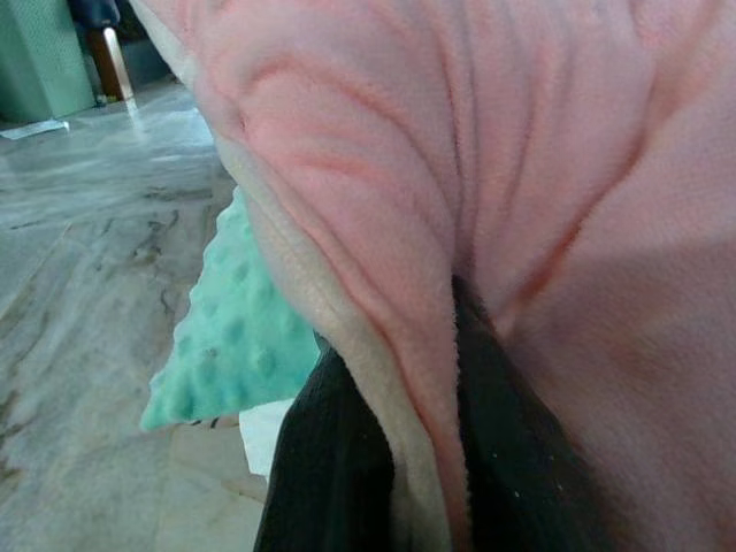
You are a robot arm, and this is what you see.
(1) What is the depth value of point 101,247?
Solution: 103.3 centimeters
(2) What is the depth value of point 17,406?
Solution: 66.6 centimeters
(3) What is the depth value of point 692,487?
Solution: 7.3 centimeters
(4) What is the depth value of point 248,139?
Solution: 7.6 centimeters
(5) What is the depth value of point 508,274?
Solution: 9.1 centimeters
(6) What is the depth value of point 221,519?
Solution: 51.3 centimeters
